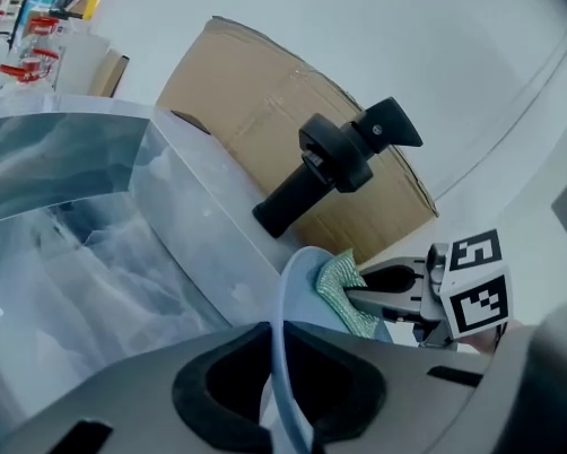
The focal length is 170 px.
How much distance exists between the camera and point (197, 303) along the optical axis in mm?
208

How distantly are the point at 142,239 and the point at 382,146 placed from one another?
321 mm

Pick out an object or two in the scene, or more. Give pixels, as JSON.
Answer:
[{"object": "plate", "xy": [301, 285]}]

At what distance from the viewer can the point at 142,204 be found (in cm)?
21.6

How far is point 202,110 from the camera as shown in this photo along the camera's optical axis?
0.297 metres

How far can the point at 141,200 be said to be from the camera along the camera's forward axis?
0.214 meters

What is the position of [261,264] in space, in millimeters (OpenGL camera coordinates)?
(-23, -39, -173)

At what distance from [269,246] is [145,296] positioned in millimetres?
168

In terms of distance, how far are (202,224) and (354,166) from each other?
0.168 metres

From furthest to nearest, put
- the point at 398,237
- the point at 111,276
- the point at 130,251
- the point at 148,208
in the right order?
the point at 398,237 > the point at 148,208 > the point at 130,251 > the point at 111,276

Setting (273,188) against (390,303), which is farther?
(273,188)

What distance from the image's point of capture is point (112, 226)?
6.86 inches

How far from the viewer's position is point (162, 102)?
12.59 inches

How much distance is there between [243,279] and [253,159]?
0.209 metres

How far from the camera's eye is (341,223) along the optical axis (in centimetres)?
27.6

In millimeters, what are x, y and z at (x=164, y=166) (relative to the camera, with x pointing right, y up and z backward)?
(-147, 79, -180)

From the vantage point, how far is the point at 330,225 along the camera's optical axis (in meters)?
0.281

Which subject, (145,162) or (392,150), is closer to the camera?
(145,162)
